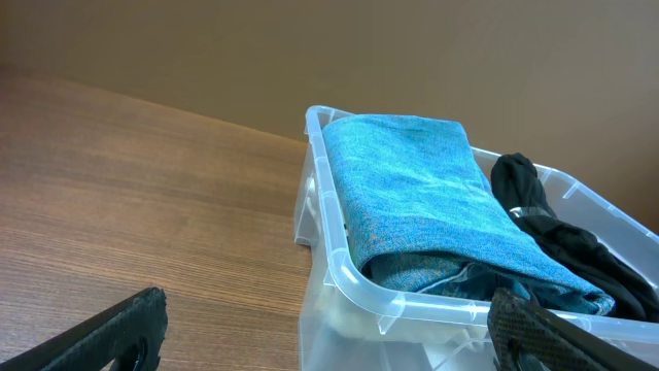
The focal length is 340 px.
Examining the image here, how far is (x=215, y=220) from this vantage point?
0.370 m

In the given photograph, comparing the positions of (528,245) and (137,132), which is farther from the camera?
(137,132)

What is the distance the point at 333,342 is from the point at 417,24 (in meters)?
0.491

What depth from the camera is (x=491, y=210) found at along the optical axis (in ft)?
0.986

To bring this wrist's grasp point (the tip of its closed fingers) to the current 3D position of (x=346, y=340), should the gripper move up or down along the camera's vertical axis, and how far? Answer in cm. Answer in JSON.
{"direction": "down", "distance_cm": 6.1}

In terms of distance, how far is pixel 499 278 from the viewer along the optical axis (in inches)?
8.59

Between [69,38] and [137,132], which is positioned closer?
[137,132]

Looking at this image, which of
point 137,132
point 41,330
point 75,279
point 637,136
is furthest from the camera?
point 637,136

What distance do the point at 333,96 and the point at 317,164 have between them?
34.7cm

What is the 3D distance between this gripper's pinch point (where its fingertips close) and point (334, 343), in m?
0.133

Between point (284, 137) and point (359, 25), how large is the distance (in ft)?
0.744

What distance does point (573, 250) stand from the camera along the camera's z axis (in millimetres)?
323

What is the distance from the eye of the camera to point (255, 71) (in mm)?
549

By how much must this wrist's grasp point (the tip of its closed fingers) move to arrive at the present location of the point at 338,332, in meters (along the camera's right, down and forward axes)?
(0.006, 0.054, 0.106)

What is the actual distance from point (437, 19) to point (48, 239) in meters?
0.563

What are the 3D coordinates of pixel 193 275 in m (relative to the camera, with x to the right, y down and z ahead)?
(-0.124, 0.080, 0.299)

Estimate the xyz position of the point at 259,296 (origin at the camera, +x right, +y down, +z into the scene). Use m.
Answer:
(-0.064, 0.100, 0.303)

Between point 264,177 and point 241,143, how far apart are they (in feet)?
0.320

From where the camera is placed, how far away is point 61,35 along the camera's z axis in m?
0.507

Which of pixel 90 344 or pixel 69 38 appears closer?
pixel 90 344

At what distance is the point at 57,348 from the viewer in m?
0.061

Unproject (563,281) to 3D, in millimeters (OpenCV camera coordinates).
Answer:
(151, 62, 215)

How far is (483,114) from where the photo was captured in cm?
60.8

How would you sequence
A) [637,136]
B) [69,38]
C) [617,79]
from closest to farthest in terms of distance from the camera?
[69,38]
[617,79]
[637,136]

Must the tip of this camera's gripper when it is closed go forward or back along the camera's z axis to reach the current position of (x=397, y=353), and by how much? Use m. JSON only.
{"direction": "forward", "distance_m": 0.115}

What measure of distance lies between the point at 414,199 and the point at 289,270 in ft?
0.485

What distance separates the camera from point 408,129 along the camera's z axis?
14.51 inches
